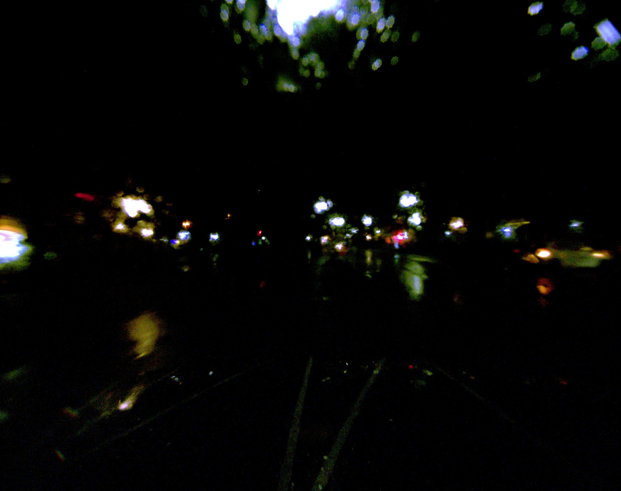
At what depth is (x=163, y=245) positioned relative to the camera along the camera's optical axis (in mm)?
39979

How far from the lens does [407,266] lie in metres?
13.5

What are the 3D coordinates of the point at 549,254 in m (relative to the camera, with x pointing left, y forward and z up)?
(-11.18, 10.27, -0.30)

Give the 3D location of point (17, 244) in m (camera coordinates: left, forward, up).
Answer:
(9.79, 7.26, 0.10)

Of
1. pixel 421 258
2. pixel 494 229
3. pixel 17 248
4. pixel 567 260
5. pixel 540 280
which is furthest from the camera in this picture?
pixel 494 229

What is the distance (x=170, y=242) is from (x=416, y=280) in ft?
119

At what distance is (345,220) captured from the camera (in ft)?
52.8

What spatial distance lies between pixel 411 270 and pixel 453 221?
646 centimetres

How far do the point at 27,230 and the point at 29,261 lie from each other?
1.05 meters

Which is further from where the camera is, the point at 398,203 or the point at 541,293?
the point at 398,203

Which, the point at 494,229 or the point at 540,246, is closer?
the point at 540,246

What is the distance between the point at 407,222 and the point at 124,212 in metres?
66.6

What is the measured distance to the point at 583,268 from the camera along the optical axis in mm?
10288

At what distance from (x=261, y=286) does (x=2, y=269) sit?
892cm

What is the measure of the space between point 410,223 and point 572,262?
58.5 meters

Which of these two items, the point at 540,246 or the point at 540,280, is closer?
the point at 540,280

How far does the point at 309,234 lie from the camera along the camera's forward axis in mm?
75732

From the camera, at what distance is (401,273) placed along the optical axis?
35.8 ft

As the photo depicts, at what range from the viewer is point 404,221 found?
61.9 m

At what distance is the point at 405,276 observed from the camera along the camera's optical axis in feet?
32.7

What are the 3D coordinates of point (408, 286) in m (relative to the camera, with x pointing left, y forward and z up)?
(-3.42, 7.71, -1.38)

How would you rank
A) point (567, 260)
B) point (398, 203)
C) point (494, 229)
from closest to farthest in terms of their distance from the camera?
point (567, 260), point (494, 229), point (398, 203)

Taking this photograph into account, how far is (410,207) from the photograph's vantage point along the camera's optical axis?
189 ft
